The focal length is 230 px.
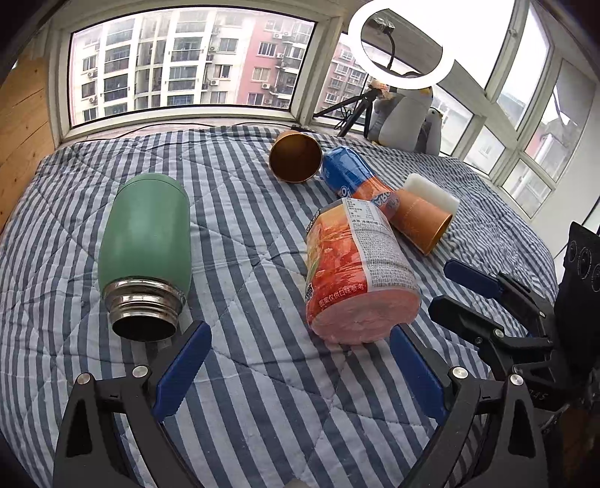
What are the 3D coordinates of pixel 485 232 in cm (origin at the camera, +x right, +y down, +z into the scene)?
(46.1, -5.8, 44.0)

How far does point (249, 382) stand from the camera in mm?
142

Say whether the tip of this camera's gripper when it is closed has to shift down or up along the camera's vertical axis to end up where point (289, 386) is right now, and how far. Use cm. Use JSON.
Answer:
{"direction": "down", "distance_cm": 5.9}

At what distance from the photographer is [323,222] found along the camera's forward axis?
0.582 feet

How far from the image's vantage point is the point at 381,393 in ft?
0.514

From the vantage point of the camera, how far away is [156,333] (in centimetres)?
13.0

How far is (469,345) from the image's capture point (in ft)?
0.684

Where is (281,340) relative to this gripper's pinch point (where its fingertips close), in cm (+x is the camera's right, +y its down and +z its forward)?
(-1.5, 3.0, 4.0)

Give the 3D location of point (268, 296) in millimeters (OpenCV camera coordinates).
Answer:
(-28, 34, 194)

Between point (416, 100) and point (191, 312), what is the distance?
75.2cm

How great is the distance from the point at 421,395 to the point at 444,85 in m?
0.987

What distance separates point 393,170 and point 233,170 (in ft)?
1.182

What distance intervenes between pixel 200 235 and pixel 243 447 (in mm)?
191

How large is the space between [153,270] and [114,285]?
0.028 m

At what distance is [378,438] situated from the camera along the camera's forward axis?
0.130 m

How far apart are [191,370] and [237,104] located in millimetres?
624

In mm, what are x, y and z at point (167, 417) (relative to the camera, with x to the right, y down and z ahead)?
(-89, 108, 106)

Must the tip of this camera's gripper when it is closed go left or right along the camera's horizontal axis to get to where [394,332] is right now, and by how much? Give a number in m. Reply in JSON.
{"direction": "right", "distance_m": 0.047}

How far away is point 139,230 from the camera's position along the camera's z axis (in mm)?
120

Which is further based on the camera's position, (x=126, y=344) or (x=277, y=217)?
(x=277, y=217)

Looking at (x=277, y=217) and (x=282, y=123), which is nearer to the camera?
(x=277, y=217)

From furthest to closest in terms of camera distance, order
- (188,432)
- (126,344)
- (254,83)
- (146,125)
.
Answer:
(254,83) → (146,125) → (126,344) → (188,432)

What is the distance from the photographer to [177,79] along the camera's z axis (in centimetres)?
37.4

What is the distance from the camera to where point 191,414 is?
0.373 ft

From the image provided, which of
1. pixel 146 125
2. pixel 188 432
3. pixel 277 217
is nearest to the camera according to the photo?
pixel 188 432

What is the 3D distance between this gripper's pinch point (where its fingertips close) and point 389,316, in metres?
0.064

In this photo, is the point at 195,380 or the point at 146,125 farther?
the point at 146,125
